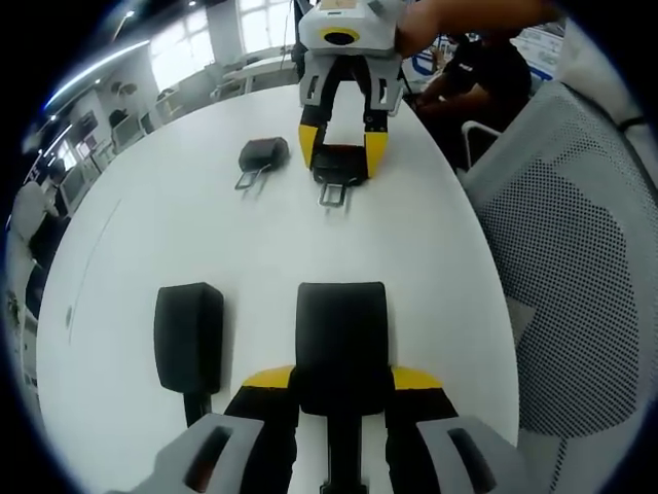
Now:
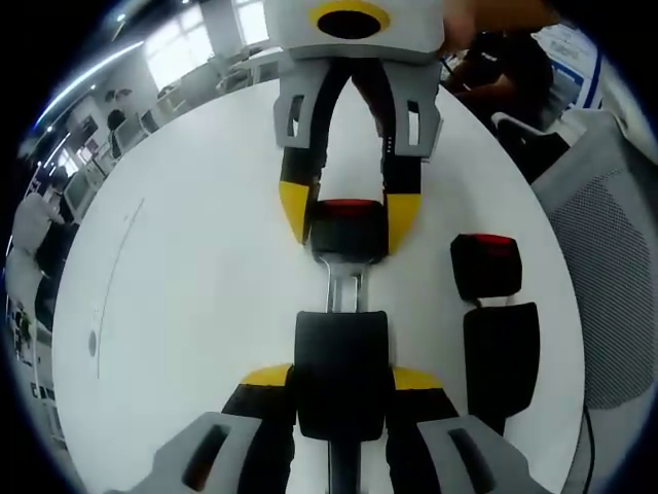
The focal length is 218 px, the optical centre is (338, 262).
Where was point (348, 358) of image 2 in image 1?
[180, 316]
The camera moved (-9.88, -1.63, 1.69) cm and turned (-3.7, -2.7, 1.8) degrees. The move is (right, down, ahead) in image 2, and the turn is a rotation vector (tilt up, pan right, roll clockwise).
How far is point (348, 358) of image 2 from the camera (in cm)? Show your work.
In image 1: (180, 316)
Lens distortion: too large to triangulate
Estimated depth ≈ 9.9 cm
